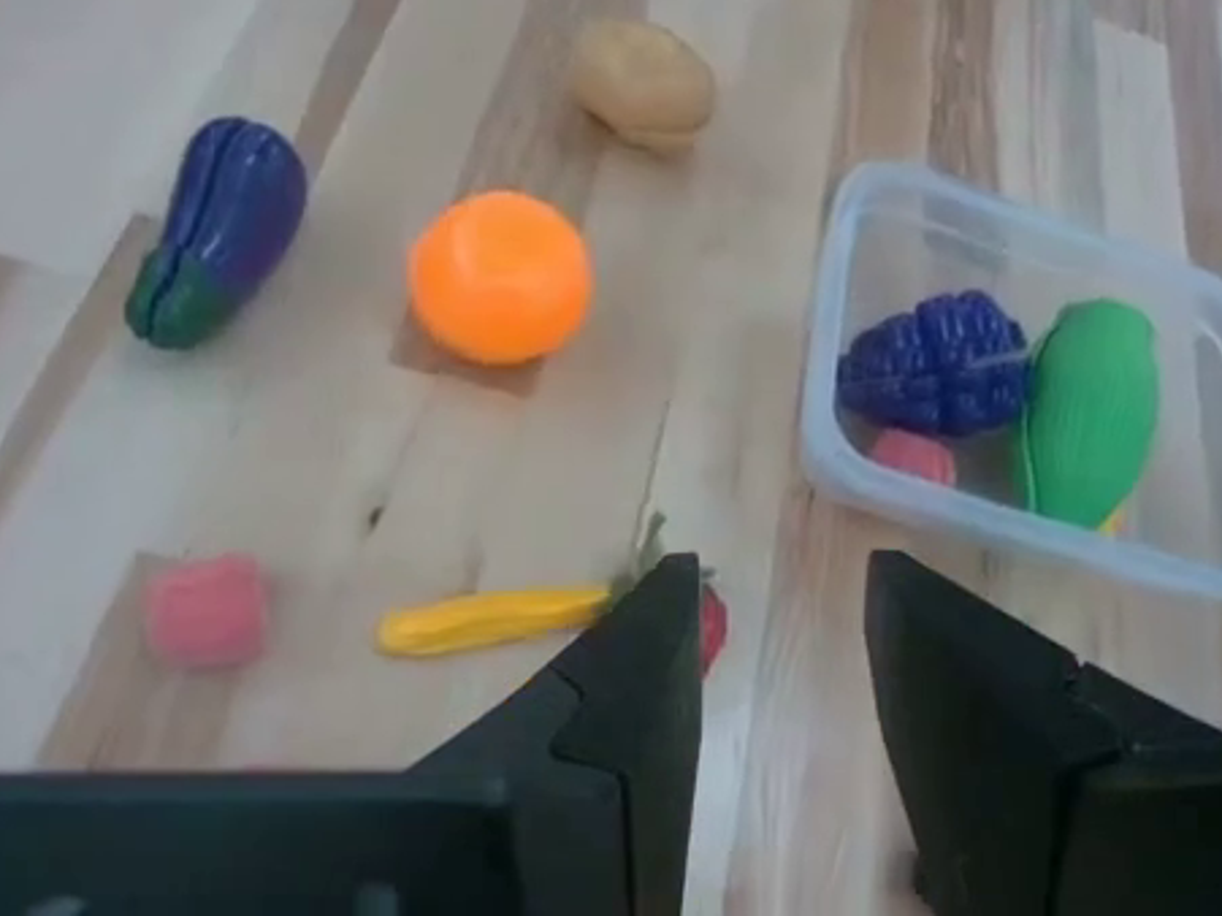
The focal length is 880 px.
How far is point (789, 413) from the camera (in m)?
0.309
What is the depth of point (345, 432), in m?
0.264
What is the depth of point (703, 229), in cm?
33.1
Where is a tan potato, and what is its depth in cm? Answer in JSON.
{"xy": [640, 77], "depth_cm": 31.1}
